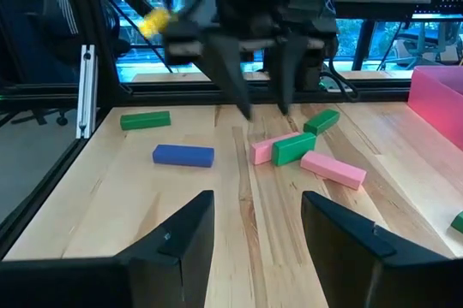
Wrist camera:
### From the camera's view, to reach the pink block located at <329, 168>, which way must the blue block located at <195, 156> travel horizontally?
right

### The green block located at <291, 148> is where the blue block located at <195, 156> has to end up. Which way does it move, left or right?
right

